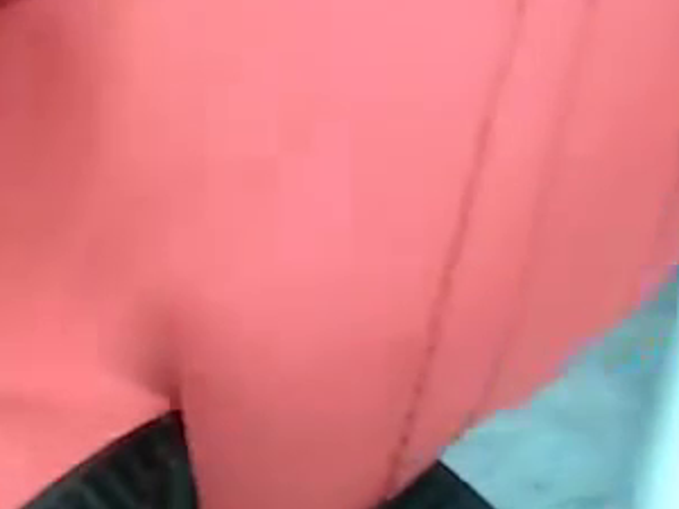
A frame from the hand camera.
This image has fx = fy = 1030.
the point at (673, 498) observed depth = 20.3 centimeters
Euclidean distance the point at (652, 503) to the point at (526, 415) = 2.9 centimeters
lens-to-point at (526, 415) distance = 20.8 centimeters
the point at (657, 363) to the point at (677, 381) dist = 0.5 centimeters
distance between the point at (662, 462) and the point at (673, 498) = 0.7 centimeters
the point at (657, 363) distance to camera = 20.4 centimeters
